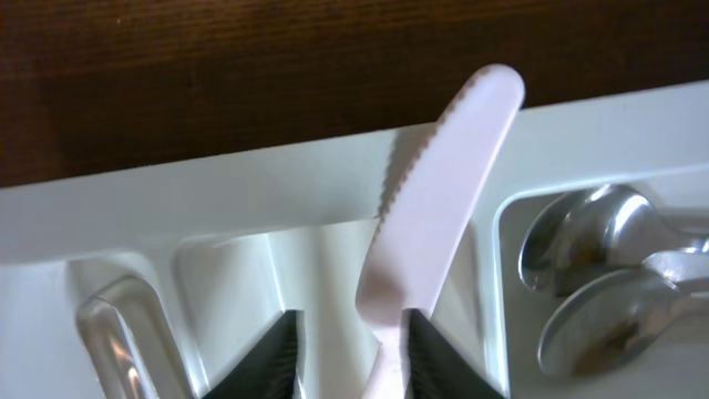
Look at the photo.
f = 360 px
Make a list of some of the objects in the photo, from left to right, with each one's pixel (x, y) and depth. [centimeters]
1. metal spoon: [581, 237]; 12.7 cm
2. metal spoon: [610, 320]; 13.0 cm

